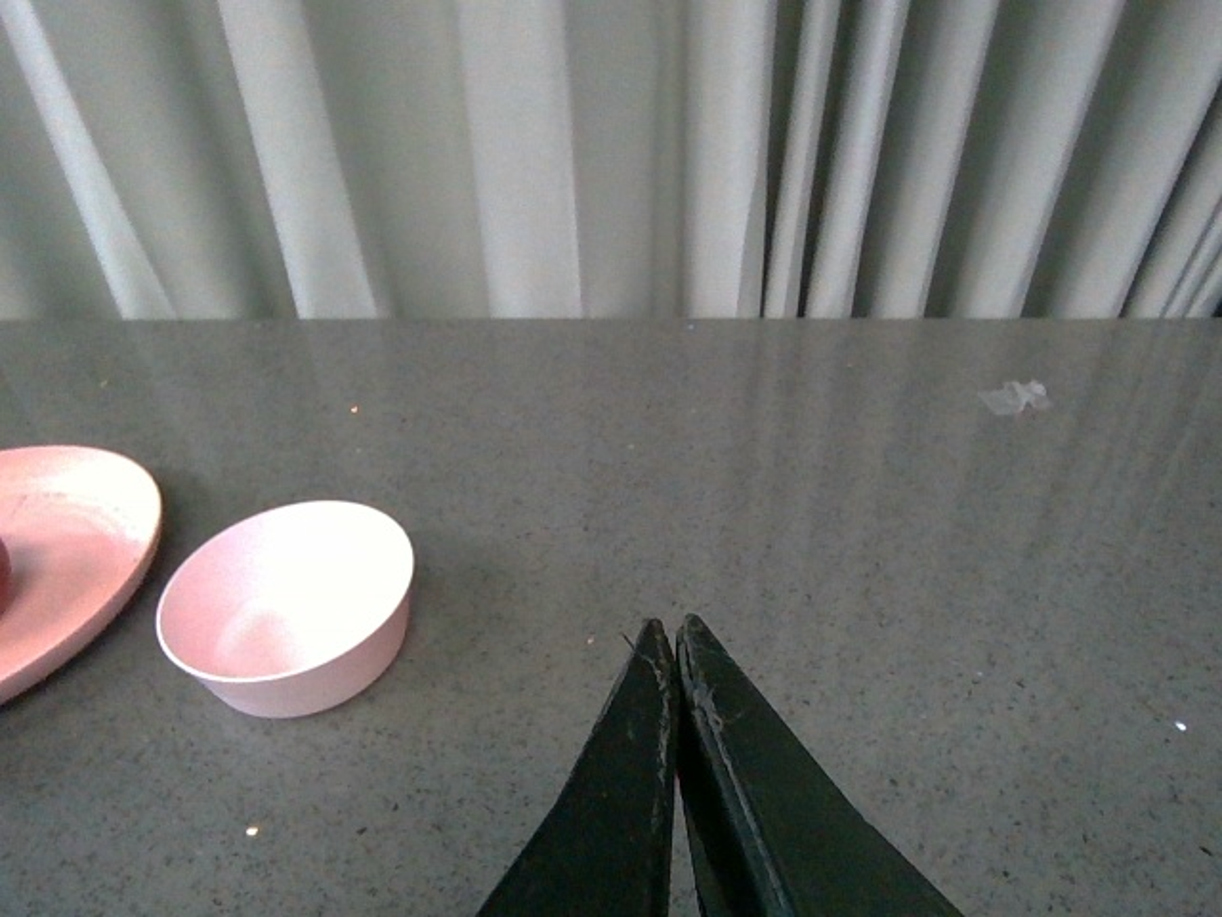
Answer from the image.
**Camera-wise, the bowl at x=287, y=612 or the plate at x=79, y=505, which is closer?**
the bowl

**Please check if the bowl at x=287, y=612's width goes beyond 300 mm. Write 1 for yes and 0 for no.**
0

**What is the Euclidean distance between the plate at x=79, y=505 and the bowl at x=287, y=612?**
0.187 m

